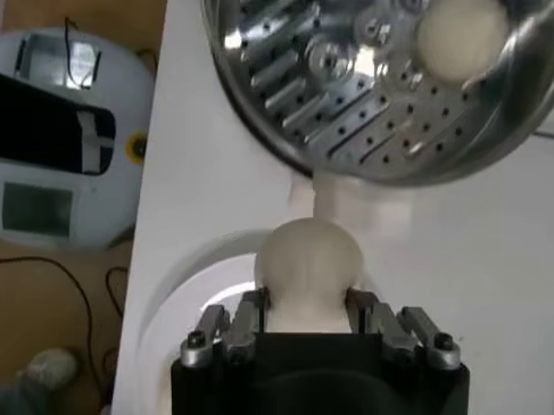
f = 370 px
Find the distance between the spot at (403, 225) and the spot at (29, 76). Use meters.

0.994 metres.

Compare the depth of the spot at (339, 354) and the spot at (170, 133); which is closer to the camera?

The spot at (339, 354).

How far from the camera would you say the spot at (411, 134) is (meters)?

0.348 metres.

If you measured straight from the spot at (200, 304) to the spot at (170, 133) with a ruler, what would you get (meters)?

0.215 metres.

